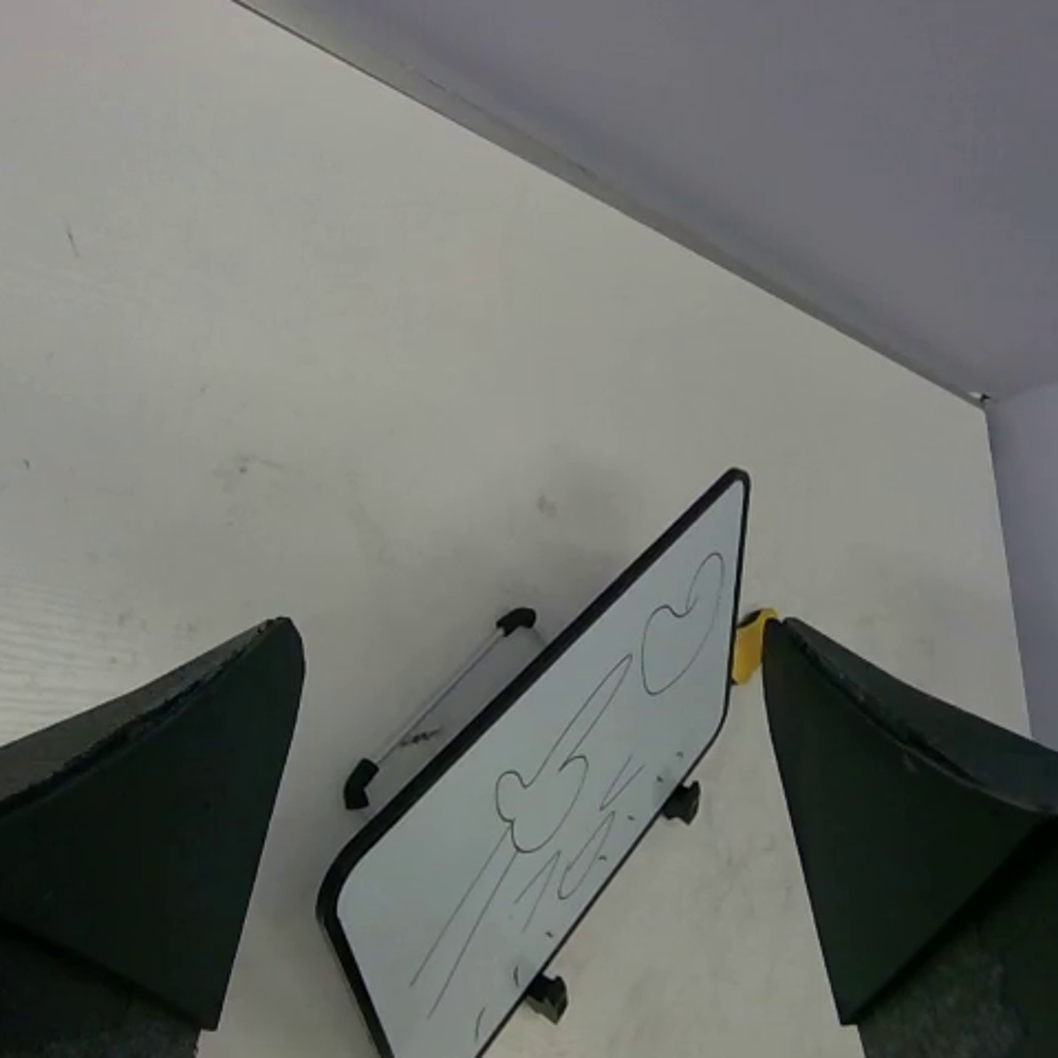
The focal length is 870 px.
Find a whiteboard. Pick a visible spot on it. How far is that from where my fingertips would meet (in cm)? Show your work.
Where the fingertips would meet: pixel (532, 638), depth ≈ 14.9 cm
Whiteboard: pixel (466, 882), depth ≈ 34.7 cm
Ahead = object depth − fingertip depth = 34.7 − 14.9 = 19.8 cm
Right of the fingertips ≈ -3.3 cm
Down from the fingertips ≈ 12.1 cm
Distance = √(ahead² + right² + down²) = √(19.8² + (-3.3)² + 12.1²) = 23.4 cm
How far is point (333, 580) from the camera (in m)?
0.46
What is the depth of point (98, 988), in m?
0.09
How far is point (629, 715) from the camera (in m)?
0.43
